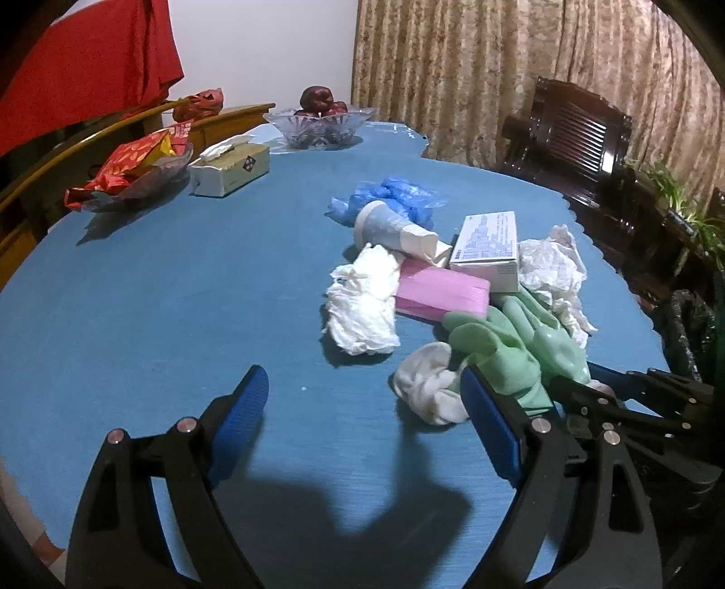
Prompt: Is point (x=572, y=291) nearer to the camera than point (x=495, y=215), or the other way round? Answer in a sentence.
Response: Weighing point (x=495, y=215) against point (x=572, y=291) for camera distance, the nearer is point (x=572, y=291).

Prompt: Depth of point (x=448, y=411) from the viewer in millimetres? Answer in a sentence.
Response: Point (x=448, y=411) has a depth from the camera of 134 millimeters.

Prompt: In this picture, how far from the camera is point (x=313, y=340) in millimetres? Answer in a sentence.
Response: The estimated depth of point (x=313, y=340) from the camera is 192 millimeters.

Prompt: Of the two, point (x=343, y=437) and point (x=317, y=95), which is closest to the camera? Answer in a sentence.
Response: Looking at point (x=343, y=437) and point (x=317, y=95), what sits nearer the lens is point (x=343, y=437).

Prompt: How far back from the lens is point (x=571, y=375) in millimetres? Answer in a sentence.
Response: The distance from the camera to point (x=571, y=375) is 140 millimeters.

